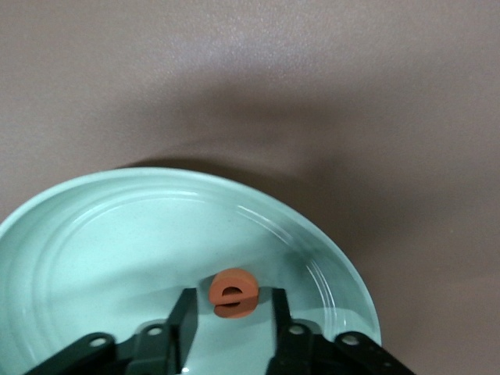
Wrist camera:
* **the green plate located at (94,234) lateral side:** Left.
